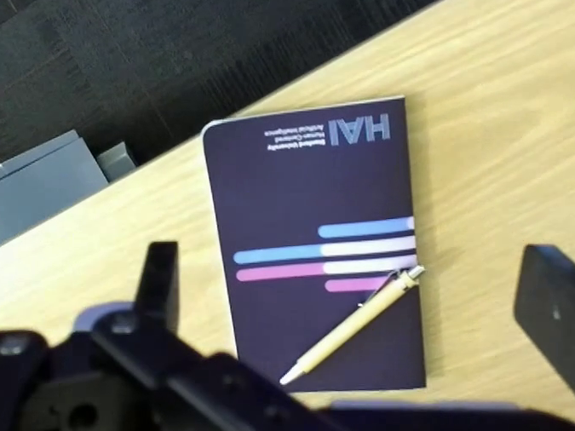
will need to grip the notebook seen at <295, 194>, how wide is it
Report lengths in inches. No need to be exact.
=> 5 inches
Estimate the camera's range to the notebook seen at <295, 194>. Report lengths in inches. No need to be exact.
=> 17 inches
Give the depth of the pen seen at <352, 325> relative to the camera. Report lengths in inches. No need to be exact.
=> 18 inches
